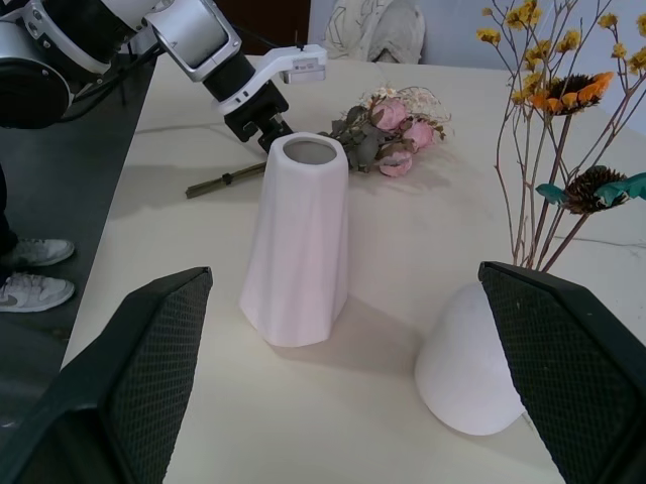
What's the actual width across the tall vase at pixel (295, 291)?
(a) 100 mm
(b) 62 mm
(b)
